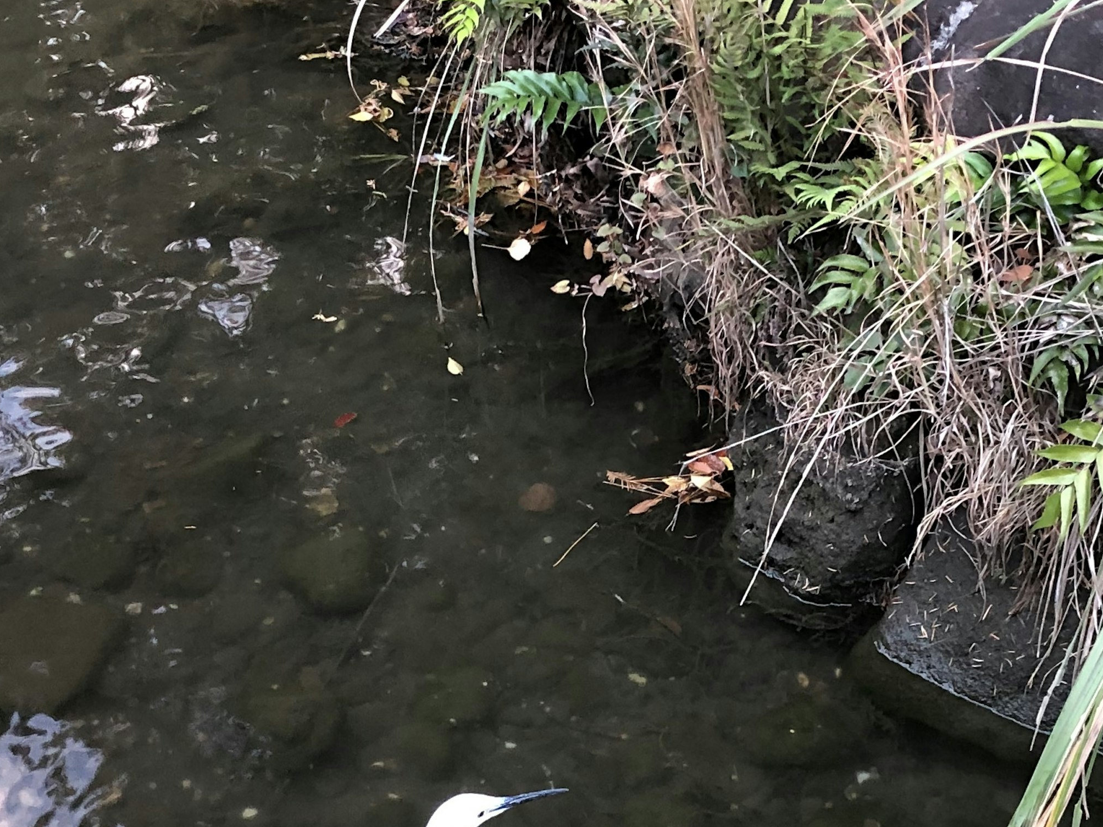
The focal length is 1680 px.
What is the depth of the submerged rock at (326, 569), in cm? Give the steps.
Edges: (284, 569), (380, 569)
Physical size: about 20.6 cm
Size in the image = 380 - 284 = 96 px
Distance = focal length * physical size / size in the image = 1680 * 20.6 / 96 = 360.5 cm
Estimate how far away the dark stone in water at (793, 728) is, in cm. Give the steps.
Edges: (739, 733), (863, 730)
Physical size: about 23.7 cm
Size in the image = sqrt((863 - 739)^2 + (733 - 730)^2) = 124 px
Distance = focal length * physical size / size in the image = 1680 * 23.7 / 124 = 321.1 cm
